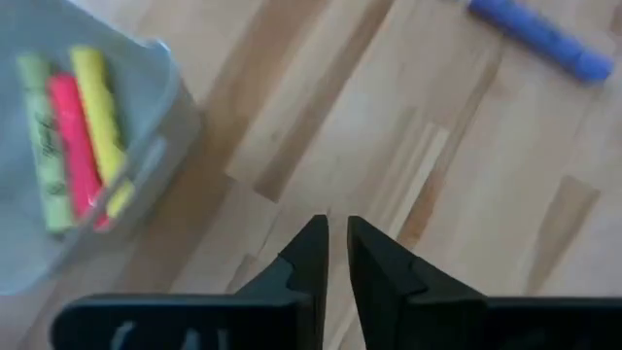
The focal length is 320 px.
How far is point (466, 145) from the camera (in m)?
0.24
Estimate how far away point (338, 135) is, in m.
0.23
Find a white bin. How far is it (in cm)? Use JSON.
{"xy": [46, 25], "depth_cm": 22.3}
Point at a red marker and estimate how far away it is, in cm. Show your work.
Location: (85, 181)
Edge pixels: (64, 146), (89, 141)
Span in the image = √((89 − 64)² + (146 − 141)²) = 25 px
Actual span ≈ 1.6 cm
Distance from the camera = focal length × actual span ÷ span in the image = 320 × 1.6 ÷ 25 = 20.5 cm
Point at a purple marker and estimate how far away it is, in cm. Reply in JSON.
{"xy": [506, 14], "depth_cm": 24.0}
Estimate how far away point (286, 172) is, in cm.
22.8
